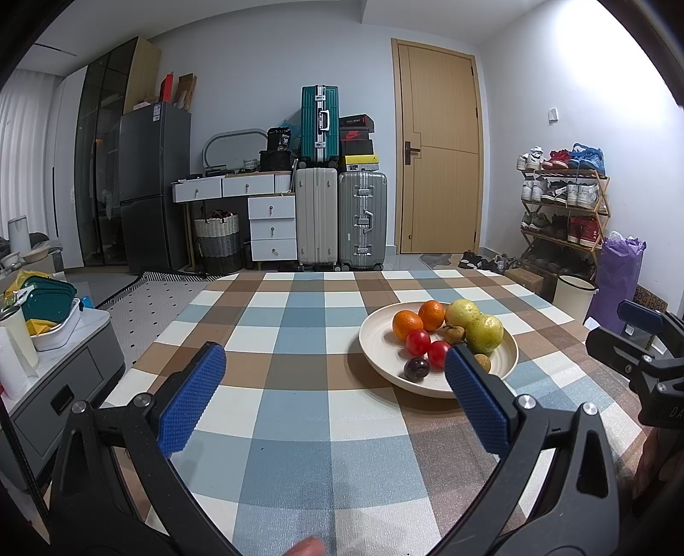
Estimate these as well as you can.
How far into the scene is pixel <357, 145>, counting from the camera?
A) 2.1 m B) 4.1 m C) 1.1 m
Answer: A
Pixel <384, 491> vs pixel <275, 50>: is the first one nearer the camera?
A) Yes B) No
Answer: A
How far is pixel <292, 324> away from pixel <487, 124>?
A) 1.7 m B) 3.4 m
Answer: B
What's the distance between pixel <357, 145> and pixel <384, 491>?
A) 2.4 m B) 7.8 m C) 4.3 m
Answer: A
What's the camera's distance to pixel <347, 176>?
A) 3.3 m B) 2.0 m
Answer: B
quick q: pixel <292, 324> farther from cam than pixel <399, 100>?
A) Yes B) No
Answer: B
How far is pixel <487, 124> from me, looking through this camera?
A) 2.5 m B) 3.9 m C) 9.4 m D) 6.0 m
Answer: A
